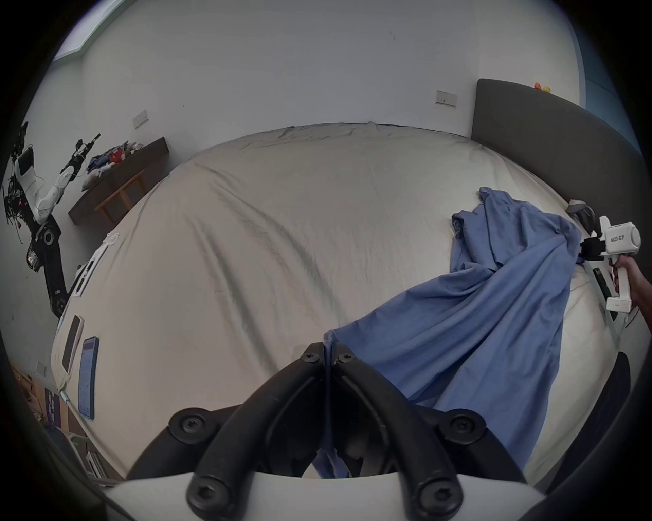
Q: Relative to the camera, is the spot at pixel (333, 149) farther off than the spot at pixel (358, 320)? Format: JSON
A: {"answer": true}
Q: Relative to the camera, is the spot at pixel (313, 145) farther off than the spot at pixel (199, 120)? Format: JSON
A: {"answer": false}
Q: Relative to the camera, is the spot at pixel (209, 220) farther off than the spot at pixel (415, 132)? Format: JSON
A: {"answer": false}
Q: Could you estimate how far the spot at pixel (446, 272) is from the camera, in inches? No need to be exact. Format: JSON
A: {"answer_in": 9}
